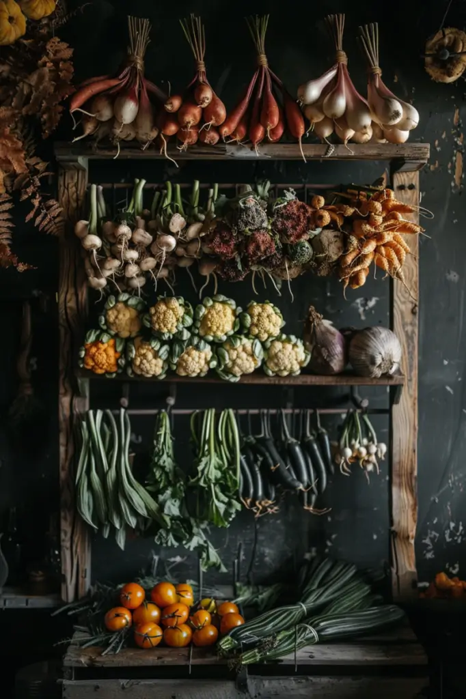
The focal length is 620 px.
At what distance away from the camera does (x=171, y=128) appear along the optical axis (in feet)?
8.93

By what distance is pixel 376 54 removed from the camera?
285 centimetres

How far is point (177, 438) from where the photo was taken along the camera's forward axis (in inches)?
129

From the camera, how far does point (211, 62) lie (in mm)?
3129

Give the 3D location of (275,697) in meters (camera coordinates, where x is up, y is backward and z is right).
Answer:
(-1.47, -2.63, 0.18)

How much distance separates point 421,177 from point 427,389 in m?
1.09

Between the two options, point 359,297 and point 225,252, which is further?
point 359,297

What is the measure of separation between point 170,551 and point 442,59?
2.85 meters

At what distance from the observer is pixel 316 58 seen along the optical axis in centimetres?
313

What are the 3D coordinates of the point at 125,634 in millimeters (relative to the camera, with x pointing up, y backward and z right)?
(-1275, -2785, -481)

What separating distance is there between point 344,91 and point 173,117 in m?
0.75

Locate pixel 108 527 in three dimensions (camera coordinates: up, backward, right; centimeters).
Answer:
(-85, -297, -59)

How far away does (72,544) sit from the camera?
3.04 metres

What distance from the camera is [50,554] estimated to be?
328 cm

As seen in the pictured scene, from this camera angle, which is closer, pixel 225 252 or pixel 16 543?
pixel 225 252

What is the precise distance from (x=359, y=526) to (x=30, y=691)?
5.88 feet

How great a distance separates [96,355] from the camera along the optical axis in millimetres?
2832

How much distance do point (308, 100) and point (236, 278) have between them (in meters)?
0.83

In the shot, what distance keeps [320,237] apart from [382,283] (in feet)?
2.10

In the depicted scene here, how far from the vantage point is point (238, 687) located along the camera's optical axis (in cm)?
259
